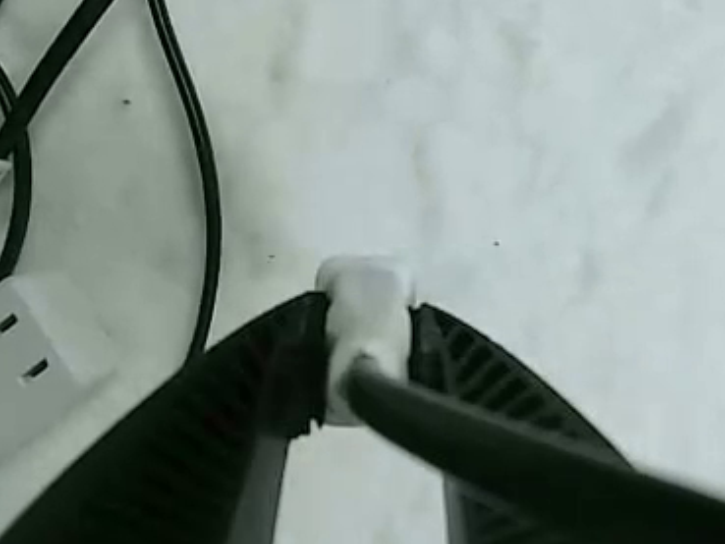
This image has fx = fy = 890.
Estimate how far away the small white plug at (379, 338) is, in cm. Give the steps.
Physical size ≈ 1.2 cm
Edge pixels: (326, 342), (410, 337)
Apparent size = √((410 − 326)² + (342 − 337)²) = 84 px
Depth = focal length × physical size / apparent size = 890 × 1.2 / 84 = 12.7 cm
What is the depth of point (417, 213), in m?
0.207
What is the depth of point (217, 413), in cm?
10.9
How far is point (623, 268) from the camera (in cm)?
20.1
